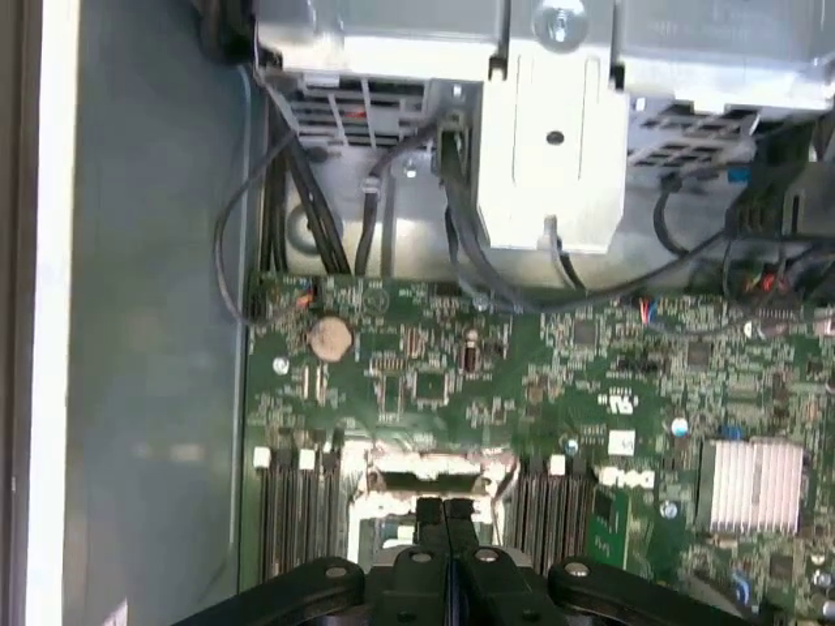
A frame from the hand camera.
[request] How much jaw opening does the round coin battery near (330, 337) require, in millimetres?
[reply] 20 millimetres.
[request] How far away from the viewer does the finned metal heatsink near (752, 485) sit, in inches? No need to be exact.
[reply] 10 inches.
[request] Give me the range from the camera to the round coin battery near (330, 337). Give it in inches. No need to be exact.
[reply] 10 inches.
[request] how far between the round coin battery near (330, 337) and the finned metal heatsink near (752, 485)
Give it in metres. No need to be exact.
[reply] 0.22 metres.
